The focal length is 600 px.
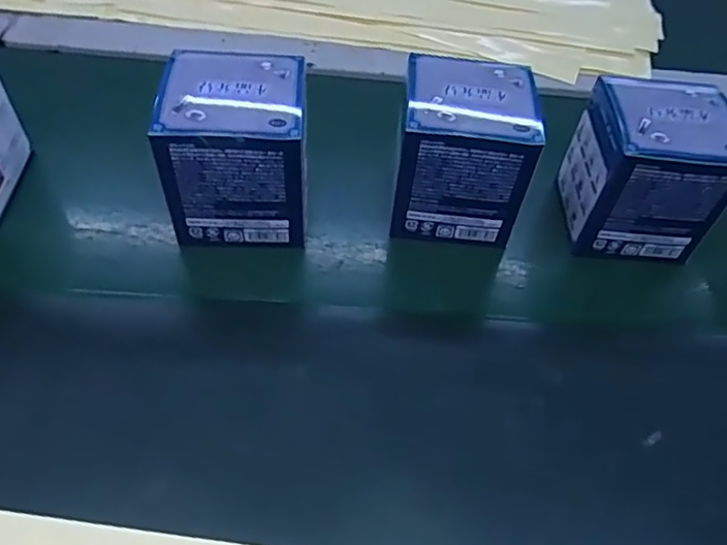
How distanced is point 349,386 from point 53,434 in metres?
0.154

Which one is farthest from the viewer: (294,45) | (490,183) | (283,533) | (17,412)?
(294,45)

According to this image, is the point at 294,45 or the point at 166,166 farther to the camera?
the point at 294,45

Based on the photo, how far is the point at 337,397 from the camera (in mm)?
334

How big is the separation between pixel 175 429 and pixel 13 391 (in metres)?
0.090

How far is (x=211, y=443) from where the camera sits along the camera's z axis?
1.023 feet

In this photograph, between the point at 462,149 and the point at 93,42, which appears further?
the point at 93,42

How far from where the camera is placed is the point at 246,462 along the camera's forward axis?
30.6cm

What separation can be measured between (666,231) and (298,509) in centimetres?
28.5

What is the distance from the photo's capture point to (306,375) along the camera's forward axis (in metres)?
0.341

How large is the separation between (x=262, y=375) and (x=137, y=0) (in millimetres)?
415

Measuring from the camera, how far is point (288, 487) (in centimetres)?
30.2

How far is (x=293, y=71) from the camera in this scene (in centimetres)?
36.2

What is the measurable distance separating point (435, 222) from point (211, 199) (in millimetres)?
142

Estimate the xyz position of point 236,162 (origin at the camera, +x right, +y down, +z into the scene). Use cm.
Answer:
(-7.1, -6.2, 33.9)

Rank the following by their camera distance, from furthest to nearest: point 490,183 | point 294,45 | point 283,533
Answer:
point 294,45 > point 490,183 > point 283,533

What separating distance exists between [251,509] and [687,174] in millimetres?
304

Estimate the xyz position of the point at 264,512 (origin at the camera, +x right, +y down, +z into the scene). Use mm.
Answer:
(-48, 116, 292)

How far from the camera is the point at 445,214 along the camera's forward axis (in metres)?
0.386

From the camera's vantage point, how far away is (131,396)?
330 millimetres

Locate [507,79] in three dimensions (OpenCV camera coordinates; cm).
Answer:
(9.0, -12.1, 37.3)

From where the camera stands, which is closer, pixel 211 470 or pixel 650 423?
pixel 211 470

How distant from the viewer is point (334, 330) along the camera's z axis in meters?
0.368
